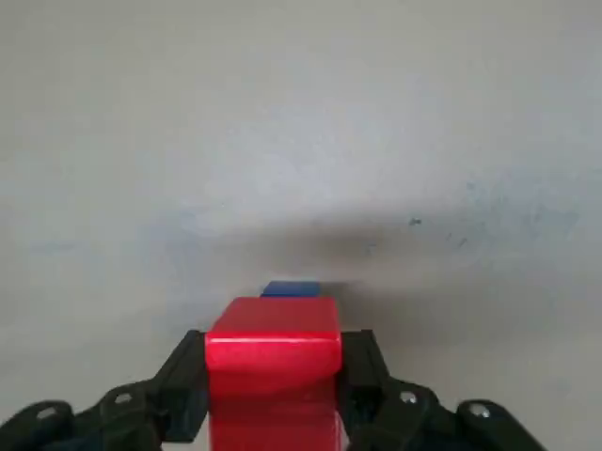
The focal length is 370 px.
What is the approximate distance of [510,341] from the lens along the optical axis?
22.8cm

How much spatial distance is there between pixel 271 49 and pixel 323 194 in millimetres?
97

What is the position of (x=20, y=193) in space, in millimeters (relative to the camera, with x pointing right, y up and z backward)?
(-191, 25, -243)

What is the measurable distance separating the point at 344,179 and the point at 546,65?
0.138 metres

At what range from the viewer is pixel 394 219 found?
228mm

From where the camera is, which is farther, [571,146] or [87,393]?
[87,393]

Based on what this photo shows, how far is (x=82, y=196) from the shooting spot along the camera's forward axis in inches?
9.45

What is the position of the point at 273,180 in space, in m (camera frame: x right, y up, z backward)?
(-0.019, 0.031, -0.231)

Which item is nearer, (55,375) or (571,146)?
(571,146)

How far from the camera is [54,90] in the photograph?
23.7 centimetres

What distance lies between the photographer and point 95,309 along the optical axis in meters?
0.244

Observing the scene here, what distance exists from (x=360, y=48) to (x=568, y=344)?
0.740 feet

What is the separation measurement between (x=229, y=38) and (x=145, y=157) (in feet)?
0.306

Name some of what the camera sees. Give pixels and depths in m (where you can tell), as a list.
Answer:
- blue cube (291, 290)
- red cube (273, 371): 0.122 m

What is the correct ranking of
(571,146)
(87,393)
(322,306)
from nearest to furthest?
1. (322,306)
2. (571,146)
3. (87,393)

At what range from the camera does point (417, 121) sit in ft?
0.733

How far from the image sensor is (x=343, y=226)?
230 millimetres

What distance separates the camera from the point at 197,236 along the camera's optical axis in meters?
0.237
